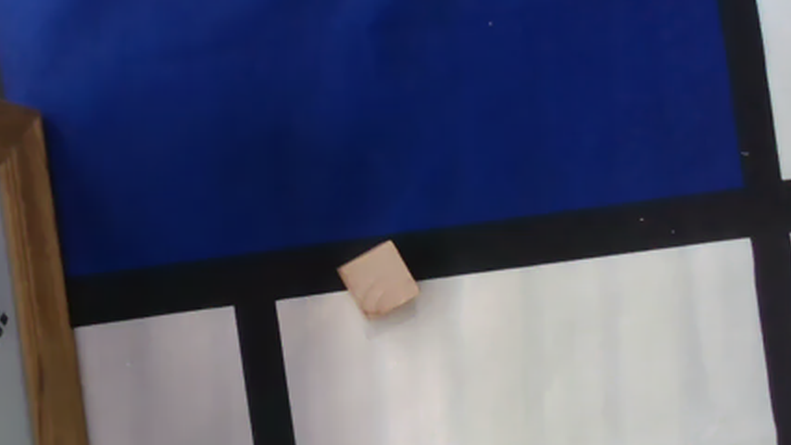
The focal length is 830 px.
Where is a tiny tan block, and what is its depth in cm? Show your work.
Position in the image: (376, 277)
Opposite edges: (364, 255), (394, 308)
Apparent size = sqrt((394 - 364)**2 + (308 - 255)**2) = 61 px
True size ~ 2.9 cm
Depth = focal length * true size / apparent size = 830 * 2.9 / 61 = 39.5 cm
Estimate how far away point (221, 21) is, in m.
0.42
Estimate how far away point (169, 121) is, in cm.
42.4
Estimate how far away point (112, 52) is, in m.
0.42
